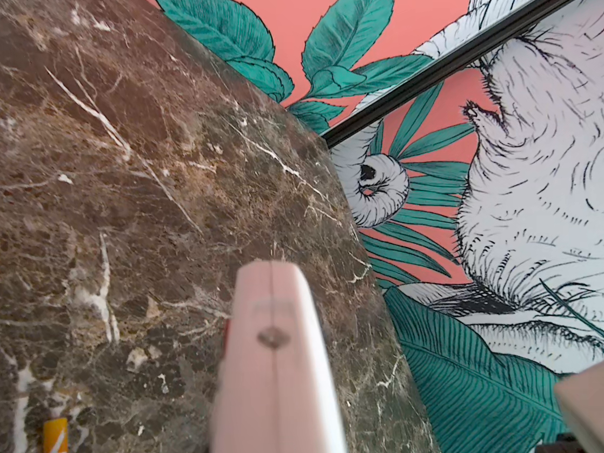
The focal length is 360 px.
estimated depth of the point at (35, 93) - 24 centimetres
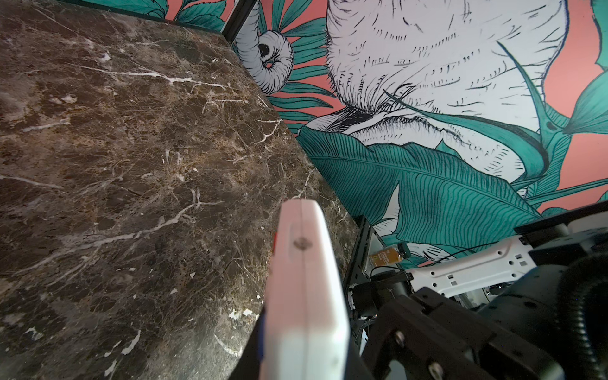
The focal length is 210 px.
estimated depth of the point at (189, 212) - 33 centimetres
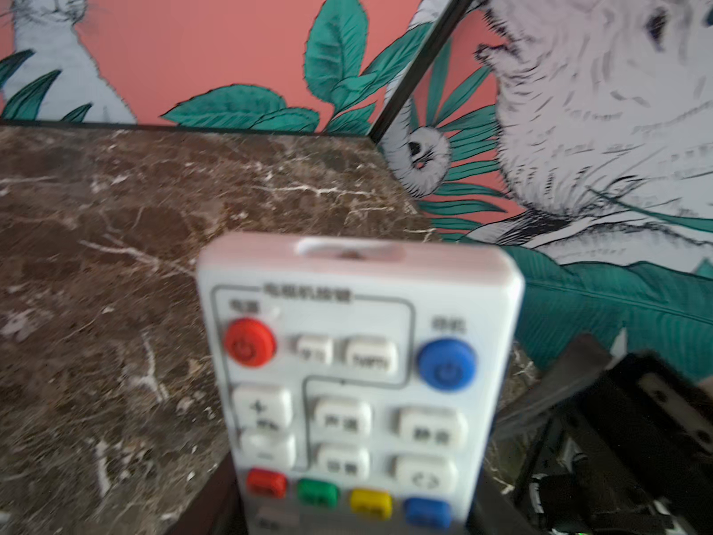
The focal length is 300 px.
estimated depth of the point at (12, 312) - 27 centimetres
